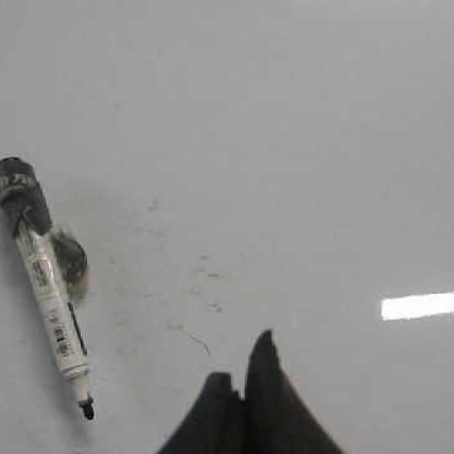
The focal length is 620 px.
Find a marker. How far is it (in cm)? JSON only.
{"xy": [23, 202], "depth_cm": 31.2}
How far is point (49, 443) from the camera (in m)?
0.323
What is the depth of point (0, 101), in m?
0.347
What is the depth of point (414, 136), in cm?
34.3
